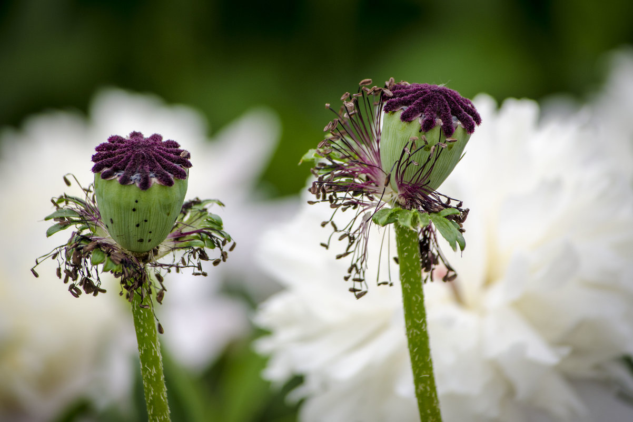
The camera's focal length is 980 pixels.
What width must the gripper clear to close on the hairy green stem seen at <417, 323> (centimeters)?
0.4
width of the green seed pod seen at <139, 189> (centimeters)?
2.0
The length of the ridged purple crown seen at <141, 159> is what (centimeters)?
2.2
